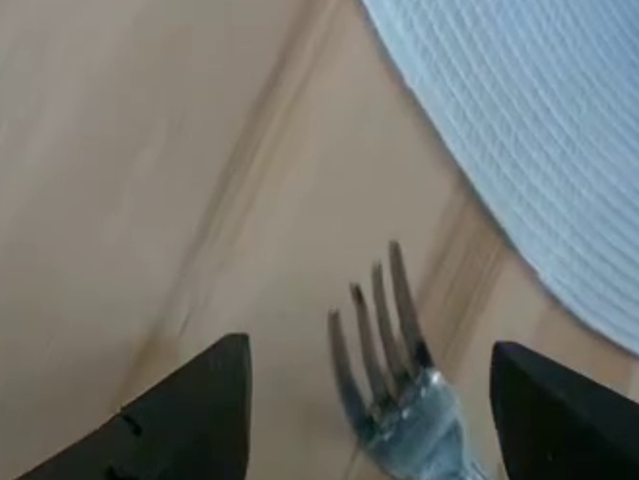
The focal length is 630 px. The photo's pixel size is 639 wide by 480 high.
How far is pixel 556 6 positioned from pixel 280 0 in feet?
0.309

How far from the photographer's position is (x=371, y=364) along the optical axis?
15.1 centimetres

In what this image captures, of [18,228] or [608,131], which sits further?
[608,131]

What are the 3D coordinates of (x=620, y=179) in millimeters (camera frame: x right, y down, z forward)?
(96, -19, 200)

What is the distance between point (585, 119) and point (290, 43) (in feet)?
0.331

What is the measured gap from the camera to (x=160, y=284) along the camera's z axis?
0.420ft

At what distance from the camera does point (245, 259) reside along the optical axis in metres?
0.138

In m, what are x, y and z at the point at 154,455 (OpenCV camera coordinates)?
(-0.017, 0.022, 0.065)

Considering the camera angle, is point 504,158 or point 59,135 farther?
point 504,158

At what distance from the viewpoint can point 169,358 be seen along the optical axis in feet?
0.418

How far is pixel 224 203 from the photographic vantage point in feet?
0.447

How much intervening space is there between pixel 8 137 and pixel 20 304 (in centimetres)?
3.1

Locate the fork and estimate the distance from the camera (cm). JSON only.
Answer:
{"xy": [389, 389], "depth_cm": 15.2}

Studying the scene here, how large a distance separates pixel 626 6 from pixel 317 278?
0.487 feet

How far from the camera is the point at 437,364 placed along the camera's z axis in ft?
0.526

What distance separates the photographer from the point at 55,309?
11.8 centimetres

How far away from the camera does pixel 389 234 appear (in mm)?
157
